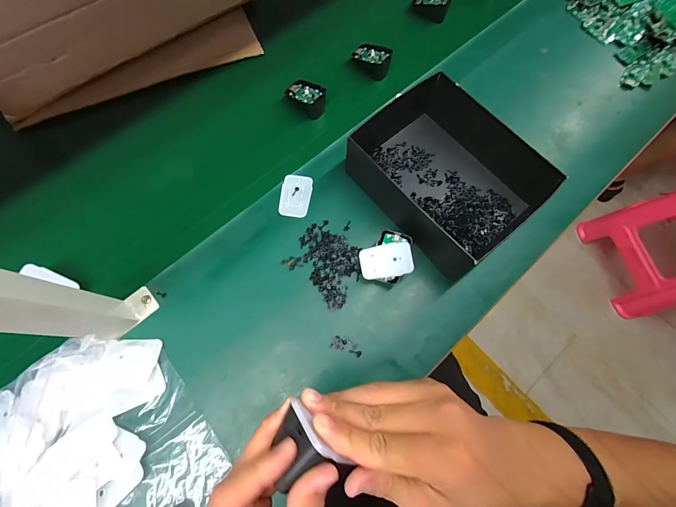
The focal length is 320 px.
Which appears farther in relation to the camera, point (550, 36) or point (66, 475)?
point (550, 36)

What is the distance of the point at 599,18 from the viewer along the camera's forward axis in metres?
0.634

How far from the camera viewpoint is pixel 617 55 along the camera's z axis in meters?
0.616

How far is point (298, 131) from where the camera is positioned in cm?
54.1

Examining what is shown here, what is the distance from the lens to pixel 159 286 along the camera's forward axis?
0.445 meters

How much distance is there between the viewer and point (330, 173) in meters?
0.497

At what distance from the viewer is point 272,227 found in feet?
1.560

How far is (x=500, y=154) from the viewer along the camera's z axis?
477mm

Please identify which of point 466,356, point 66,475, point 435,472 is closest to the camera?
point 435,472

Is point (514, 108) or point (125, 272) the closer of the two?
point (125, 272)

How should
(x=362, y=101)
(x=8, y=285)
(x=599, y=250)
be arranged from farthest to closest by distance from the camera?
1. (x=599, y=250)
2. (x=362, y=101)
3. (x=8, y=285)

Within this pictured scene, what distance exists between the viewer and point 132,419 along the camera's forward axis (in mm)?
391

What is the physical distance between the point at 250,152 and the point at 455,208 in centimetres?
34.3

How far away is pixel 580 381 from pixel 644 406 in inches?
10.90

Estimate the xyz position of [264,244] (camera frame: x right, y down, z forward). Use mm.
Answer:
(-107, -12, 465)

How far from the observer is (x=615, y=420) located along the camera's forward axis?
106.2 centimetres

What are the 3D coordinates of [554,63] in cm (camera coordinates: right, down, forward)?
(40.2, -35.4, 59.6)

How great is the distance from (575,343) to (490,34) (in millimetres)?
1116

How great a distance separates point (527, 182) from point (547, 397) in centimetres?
104.9

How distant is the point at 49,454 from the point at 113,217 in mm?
312

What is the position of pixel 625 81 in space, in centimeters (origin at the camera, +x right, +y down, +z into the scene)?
(53.5, -31.9, 59.7)

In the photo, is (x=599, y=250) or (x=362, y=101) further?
(x=599, y=250)

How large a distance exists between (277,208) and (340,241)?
110 mm
